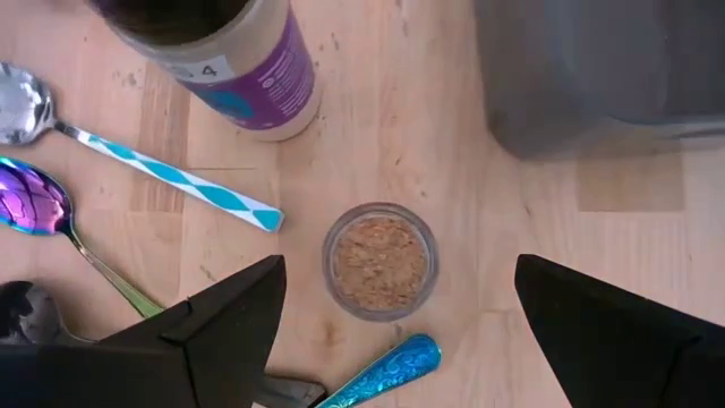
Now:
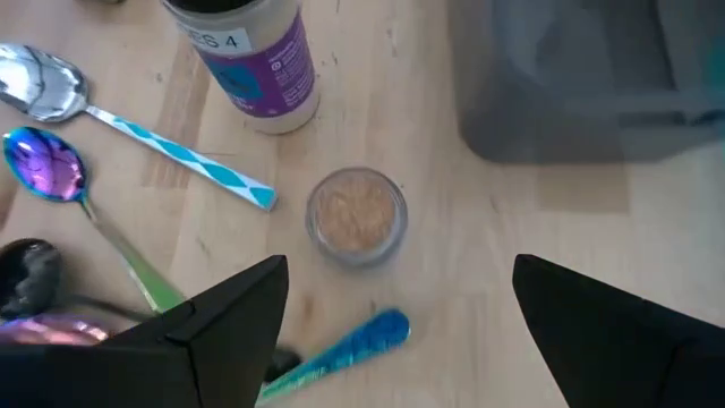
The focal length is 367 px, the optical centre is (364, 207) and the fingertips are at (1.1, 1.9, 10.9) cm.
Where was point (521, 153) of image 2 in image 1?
[560, 153]
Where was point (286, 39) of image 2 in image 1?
[276, 52]
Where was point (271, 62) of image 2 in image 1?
[261, 81]
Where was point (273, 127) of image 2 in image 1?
[271, 135]
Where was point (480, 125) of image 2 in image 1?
[516, 125]
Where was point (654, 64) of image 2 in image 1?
out of view
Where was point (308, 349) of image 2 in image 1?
[335, 379]
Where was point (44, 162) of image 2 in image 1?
[22, 198]
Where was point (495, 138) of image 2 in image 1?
[531, 139]
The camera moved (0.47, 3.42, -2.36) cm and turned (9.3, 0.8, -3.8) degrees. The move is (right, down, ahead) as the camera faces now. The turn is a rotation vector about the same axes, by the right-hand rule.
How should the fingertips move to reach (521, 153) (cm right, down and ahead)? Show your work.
Match in image 1: (560, 153)
Lens distortion: small
With the camera's turn undone = (560, 153) rotated by (-9.3, -0.8, 3.8) degrees = (553, 226)
Parallax in y = 226 - 153 = 73 px
Pixels from centre = 226 - 207 = 19 px
Depth = (focal length * move down - pixels from centre * move ahead) / parallax = (367 * 3.42 - 19 * (-2.36)) / 73 = (1255.14 - (-44.84)) / 73 = 1299.98 / 73 = 17.8 cm
Right of the camera = (x - centre x) * depth / focal length = (521 - 364) * 17.8 / 367 = 7.6 cm
Down from the camera = (y - centre y) * depth / focal length = (153 - 207) * 17.8 / 367 = -2.6 cm
Offset = (right, down, depth) - fingertips = (7.6, -2.6, 17.8) - (1.1, 1.9, 10.9) = (6.5, -4.5, 6.9) cm
Between the fingers? no
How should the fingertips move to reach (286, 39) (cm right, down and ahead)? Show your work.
Match in image 1: (276, 52)
Lens distortion: small
With the camera's turn undone = (276, 52) rotated by (-9.3, -0.8, 3.8) degrees = (283, 113)
Parallax in y = 113 - 39 = 74 px
Pixels from centre = 113 - 207 = -94 px
Depth = (focal length * move down - pixels from centre * move ahead) / parallax = (367 * 3.42 - (-94) * (-2.36)) / 74 = (1255.14 - 221.84) / 74 = 1033.3 / 74 = 14.0 cm
Right of the camera = (x - centre x) * depth / focal length = (286 - 364) * 14.0 / 367 = -3.0 cm
Down from the camera = (y - centre y) * depth / focal length = (39 - 207) * 14.0 / 367 = -6.4 cm
Offset = (right, down, depth) - fingertips = (-3.0, -6.4, 14.0) - (1.1, 1.9, 10.9) = (-4.1, -8.3, 3.1) cm
Between the fingers? no
